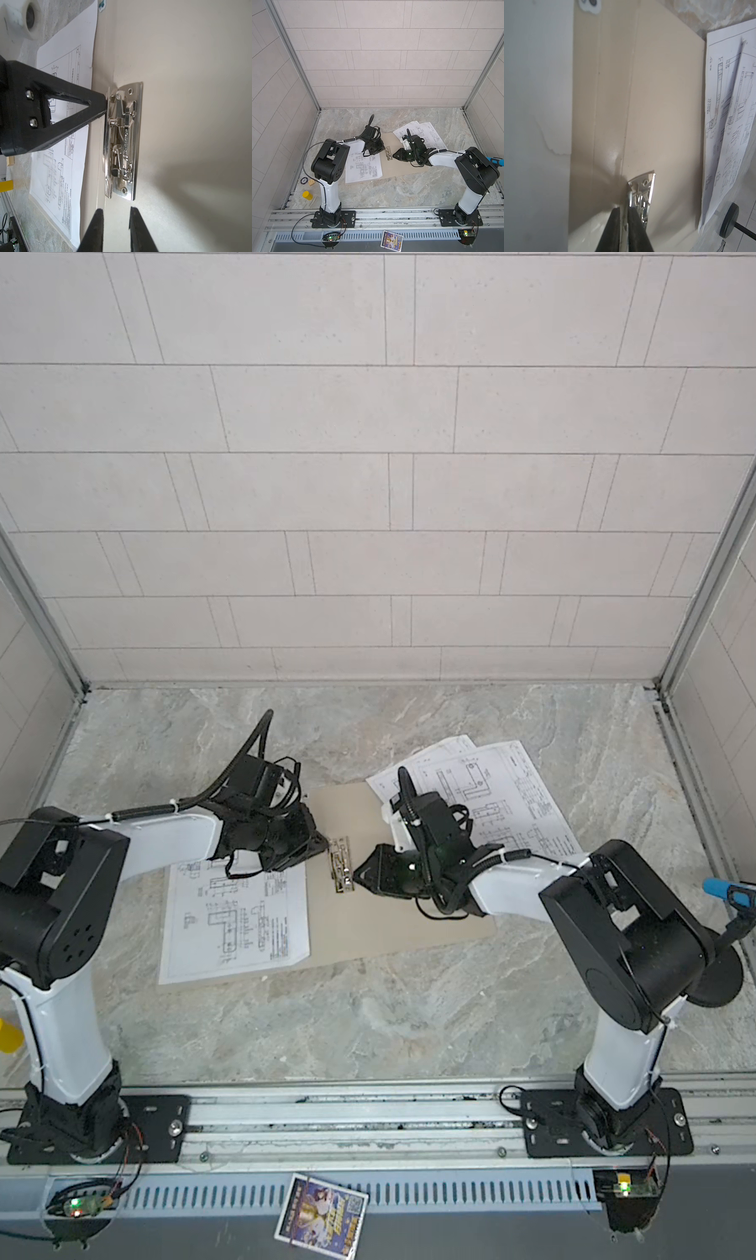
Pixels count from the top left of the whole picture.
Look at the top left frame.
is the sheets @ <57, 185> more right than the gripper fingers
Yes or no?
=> No.
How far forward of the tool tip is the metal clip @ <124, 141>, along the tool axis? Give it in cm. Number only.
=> 5.8
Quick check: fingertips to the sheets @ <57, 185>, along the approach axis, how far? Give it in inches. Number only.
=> 4.6
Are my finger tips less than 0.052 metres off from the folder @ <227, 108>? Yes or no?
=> No.
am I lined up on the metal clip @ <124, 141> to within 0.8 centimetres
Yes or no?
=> No.
